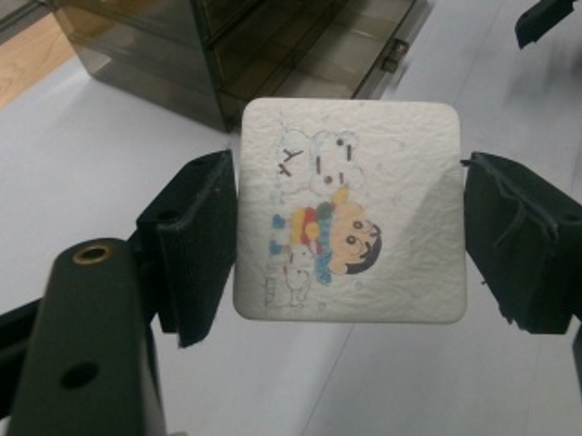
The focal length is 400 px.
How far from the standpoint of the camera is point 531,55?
0.319 m

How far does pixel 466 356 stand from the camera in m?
0.195

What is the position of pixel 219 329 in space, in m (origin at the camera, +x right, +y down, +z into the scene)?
(-0.037, 0.059, 0.211)

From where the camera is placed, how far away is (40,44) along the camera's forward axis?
1.259 feet

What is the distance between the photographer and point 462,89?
299 mm

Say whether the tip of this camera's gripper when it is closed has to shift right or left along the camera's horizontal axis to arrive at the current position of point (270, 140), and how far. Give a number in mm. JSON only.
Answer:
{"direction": "left", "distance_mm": 19}

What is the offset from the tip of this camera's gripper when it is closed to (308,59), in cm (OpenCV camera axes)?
(0.1, -12.4, 21.2)

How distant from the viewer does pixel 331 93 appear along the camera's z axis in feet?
0.965

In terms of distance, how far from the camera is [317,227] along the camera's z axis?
90 millimetres

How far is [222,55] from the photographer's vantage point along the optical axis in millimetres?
240

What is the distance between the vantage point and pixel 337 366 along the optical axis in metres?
0.197

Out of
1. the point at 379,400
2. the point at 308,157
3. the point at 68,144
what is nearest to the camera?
the point at 308,157

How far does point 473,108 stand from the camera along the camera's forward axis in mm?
289

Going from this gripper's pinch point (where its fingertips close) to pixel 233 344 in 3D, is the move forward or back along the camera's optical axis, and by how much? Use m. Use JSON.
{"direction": "forward", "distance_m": 0.100}

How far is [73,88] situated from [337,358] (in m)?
0.284

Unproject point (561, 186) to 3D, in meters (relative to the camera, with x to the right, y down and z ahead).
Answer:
(0.180, -0.021, 0.248)

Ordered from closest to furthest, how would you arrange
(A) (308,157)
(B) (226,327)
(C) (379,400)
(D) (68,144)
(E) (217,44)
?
1. (A) (308,157)
2. (C) (379,400)
3. (B) (226,327)
4. (E) (217,44)
5. (D) (68,144)

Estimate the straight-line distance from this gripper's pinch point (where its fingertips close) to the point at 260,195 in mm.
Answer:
25

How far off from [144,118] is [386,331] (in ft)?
0.737

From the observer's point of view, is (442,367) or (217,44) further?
(217,44)

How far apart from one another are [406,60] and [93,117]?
247 millimetres

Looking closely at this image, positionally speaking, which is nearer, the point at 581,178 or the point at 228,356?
the point at 228,356

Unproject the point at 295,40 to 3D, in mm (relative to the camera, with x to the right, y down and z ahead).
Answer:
(4, -140, 311)

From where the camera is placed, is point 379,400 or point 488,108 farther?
point 488,108

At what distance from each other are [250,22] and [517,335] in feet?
0.792

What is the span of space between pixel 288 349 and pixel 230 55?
6.95 inches

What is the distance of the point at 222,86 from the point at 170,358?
16.2cm
